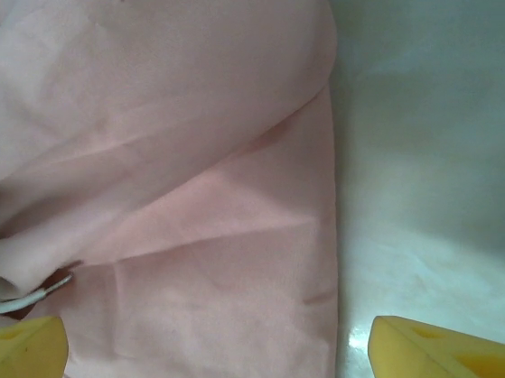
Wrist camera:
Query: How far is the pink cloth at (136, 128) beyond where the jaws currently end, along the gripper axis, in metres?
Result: Roughly 0.068 m ahead of the tips.
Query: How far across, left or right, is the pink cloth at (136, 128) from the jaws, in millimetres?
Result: Estimate: 31 mm to the left.
